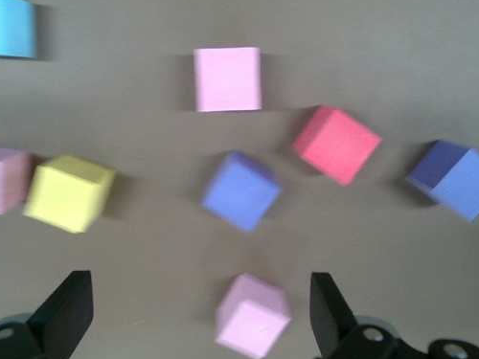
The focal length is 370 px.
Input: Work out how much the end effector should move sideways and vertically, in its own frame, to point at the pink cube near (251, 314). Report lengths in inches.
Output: The gripper should go 1.6 in right and 5.8 in down.
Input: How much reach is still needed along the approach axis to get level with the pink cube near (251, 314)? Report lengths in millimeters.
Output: Close to 251 mm.
